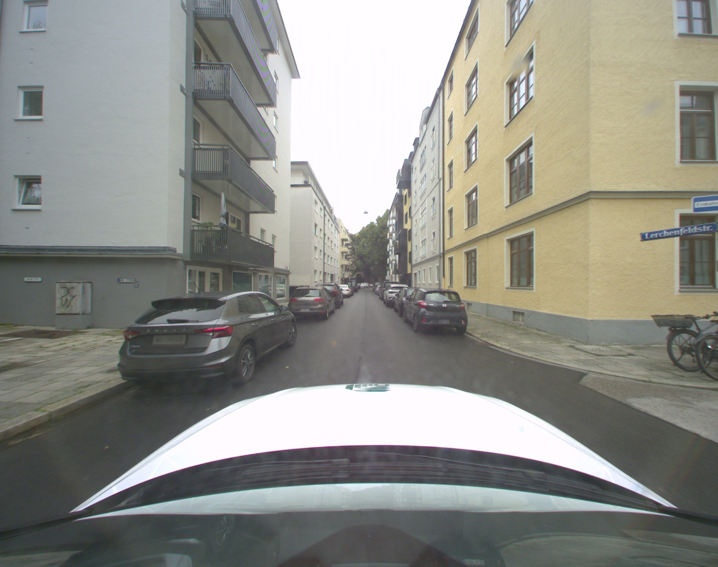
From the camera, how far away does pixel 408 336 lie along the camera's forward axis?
825cm

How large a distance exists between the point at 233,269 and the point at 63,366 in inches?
308

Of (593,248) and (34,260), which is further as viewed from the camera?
(34,260)

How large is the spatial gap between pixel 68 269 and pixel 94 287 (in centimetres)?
98

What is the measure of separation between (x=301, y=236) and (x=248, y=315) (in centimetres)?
2668

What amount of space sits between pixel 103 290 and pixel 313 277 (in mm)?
23202

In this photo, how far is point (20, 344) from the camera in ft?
20.8

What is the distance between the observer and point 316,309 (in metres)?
11.4

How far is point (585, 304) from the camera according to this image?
715cm

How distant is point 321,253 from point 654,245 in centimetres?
3305

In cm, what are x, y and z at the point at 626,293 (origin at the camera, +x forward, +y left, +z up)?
(704, -687, -29)

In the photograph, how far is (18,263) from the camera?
832 centimetres

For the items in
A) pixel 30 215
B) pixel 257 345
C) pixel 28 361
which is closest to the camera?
pixel 257 345

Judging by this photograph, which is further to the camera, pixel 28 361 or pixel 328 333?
pixel 328 333

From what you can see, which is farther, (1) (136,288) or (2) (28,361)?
(1) (136,288)

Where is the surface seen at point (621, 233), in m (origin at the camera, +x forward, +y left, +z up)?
(7.04, -6.76, 1.26)

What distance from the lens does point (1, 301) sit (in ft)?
27.3

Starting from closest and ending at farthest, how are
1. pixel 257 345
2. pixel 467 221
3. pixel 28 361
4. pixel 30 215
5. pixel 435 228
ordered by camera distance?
pixel 257 345 < pixel 28 361 < pixel 30 215 < pixel 467 221 < pixel 435 228

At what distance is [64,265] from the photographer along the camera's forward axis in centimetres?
831

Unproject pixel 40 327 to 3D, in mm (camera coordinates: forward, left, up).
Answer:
(8156, 9813, -1362)

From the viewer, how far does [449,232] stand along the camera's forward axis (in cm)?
1899

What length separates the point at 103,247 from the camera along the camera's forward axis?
8.28 m

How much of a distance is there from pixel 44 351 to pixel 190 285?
13.4ft
